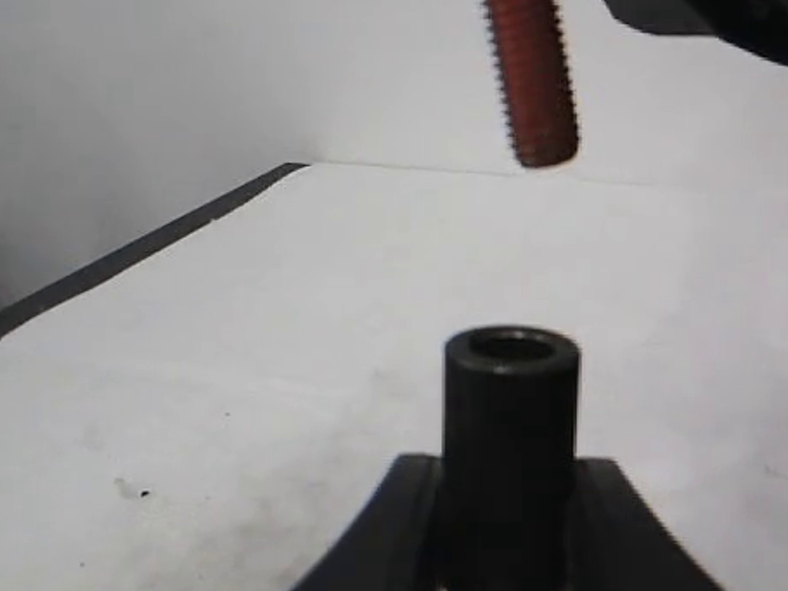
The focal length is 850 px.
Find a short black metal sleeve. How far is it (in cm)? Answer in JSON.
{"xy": [511, 378], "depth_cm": 10.2}
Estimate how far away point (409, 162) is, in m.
0.811
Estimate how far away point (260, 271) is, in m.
0.650
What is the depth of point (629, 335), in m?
0.519
